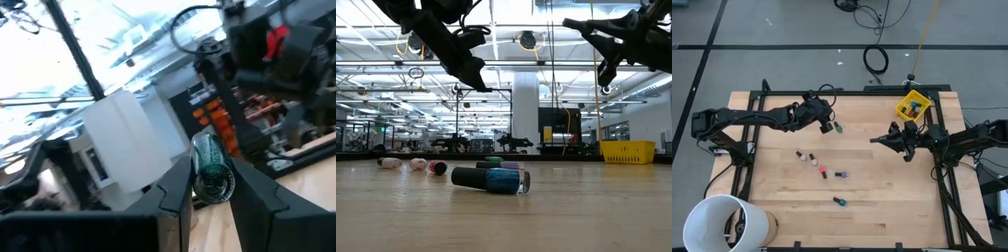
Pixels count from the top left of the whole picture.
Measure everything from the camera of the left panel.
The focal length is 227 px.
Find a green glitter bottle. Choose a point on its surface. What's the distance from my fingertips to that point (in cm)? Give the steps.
Where the fingertips would meet: at (208, 165), depth ≈ 10.9 cm
Green glitter bottle: at (211, 166), depth ≈ 9.0 cm
Forward = object depth - fingertip depth = 9.0 - 10.9 = -1.9 cm
Right of the fingertips ≈ -0.1 cm
Down from the fingertips ≈ -0.3 cm
Total distance = √(forward² + right² + down²) = √((-1.9)² + (-0.1)² + (-0.3)²) = 1.9 cm
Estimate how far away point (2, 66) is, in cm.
333.2
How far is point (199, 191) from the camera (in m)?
0.090
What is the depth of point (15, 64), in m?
3.402
